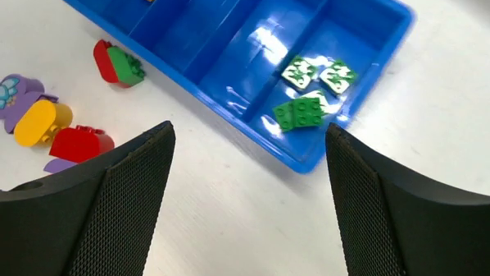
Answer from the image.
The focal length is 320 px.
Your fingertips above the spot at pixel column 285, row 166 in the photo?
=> yes
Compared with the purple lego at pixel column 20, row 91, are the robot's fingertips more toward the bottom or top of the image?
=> bottom
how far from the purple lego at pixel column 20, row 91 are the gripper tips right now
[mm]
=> 397
